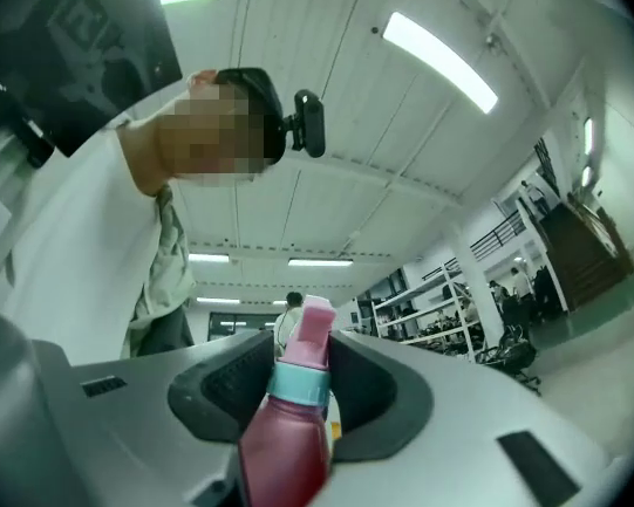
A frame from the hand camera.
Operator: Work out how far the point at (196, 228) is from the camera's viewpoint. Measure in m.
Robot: 2.423 metres.
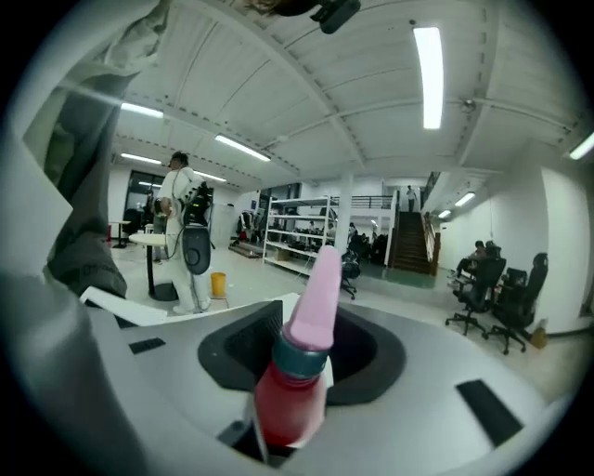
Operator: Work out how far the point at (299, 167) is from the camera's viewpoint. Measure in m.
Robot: 3.570 metres.
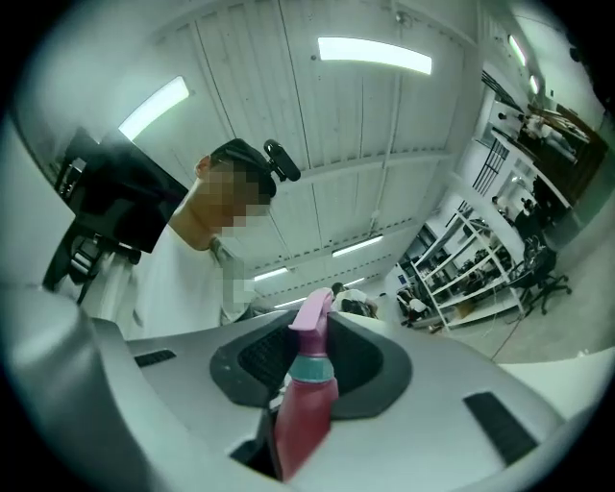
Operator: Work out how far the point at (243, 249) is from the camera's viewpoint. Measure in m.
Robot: 2.531 metres.
